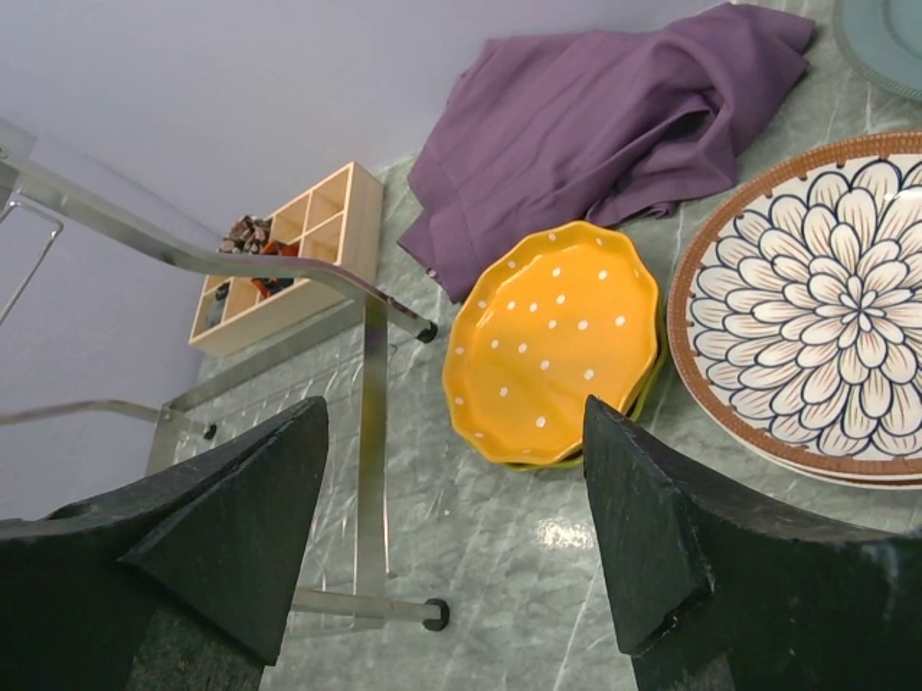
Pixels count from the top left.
If the gripper moves 29 centimetres in the direction it points, is it still short of the brown-patterned plate seen at (795,301), or not? Yes or no?
no
Does the brown-patterned plate seen at (795,301) appear on the left or right relative to the tool tip?
Right, as far as I can tell.
How far in front of the end effector tip, along its axis, is the orange dotted plate seen at (555,324)?
I'd say 21.5 centimetres.
Left or right: where is the orange dotted plate seen at (555,324) relative to the jaws?
right
